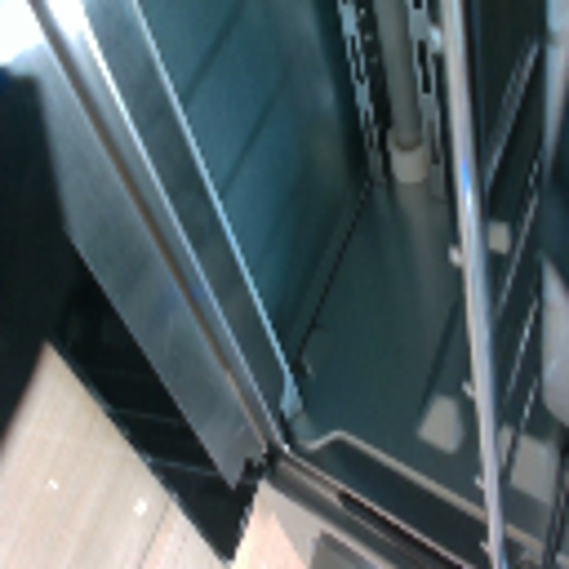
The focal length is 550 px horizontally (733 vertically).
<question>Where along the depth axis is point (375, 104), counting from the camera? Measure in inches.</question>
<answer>7.8 in</answer>
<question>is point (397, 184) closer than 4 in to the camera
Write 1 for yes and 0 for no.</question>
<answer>0</answer>
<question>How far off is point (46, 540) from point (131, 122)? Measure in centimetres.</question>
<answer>8.2 cm</answer>
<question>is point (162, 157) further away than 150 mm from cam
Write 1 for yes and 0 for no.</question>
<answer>0</answer>
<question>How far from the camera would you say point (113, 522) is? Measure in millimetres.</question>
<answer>154 mm</answer>
